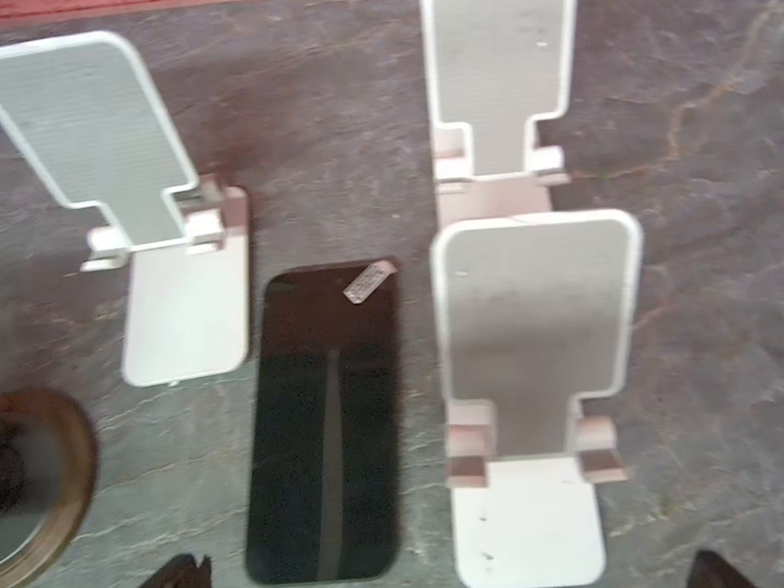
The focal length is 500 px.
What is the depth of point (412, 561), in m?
0.232
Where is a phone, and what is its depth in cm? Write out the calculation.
Location: (323, 477)
Opposite edges: (254, 421), (396, 423)
Size in pixels = √((396 − 254)² + (423 − 421)²) = 142 px
Physical size ≈ 7.3 cm
Distance = focal length × physical size / size in pixels = 500 × 7.3 / 142 = 25.7 cm
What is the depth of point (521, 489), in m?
0.234
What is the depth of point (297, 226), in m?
0.305
